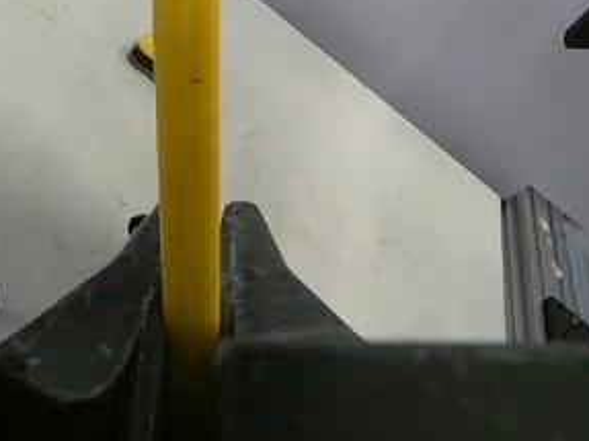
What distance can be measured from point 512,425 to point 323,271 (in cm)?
58.3

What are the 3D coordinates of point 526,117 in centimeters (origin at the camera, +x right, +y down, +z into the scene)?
(26.0, -11.7, 91.7)

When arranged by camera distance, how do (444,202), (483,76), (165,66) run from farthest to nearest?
(483,76), (444,202), (165,66)

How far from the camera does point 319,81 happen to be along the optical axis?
809 mm

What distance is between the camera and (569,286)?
880 millimetres

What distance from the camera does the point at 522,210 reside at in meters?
0.942

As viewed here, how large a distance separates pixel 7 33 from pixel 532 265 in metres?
0.574

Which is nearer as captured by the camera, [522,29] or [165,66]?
[165,66]

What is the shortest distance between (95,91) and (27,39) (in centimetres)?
6.0

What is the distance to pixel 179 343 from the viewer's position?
0.309 feet

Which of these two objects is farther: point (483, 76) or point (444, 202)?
point (483, 76)

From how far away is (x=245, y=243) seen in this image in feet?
0.390

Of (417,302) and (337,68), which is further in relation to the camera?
(337,68)

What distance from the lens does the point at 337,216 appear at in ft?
2.221

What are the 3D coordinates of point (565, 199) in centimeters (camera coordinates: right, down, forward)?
(31.6, -2.6, 97.0)

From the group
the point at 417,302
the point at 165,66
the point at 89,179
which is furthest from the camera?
the point at 417,302

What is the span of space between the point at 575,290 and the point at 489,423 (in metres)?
0.904

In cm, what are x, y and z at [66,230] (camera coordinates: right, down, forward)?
(-13.5, 0.6, 47.1)

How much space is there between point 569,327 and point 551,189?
22.2cm

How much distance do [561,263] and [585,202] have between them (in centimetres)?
10.4

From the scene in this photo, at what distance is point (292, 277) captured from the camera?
0.345 ft

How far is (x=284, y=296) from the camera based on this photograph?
0.098 metres

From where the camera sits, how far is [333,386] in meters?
0.034
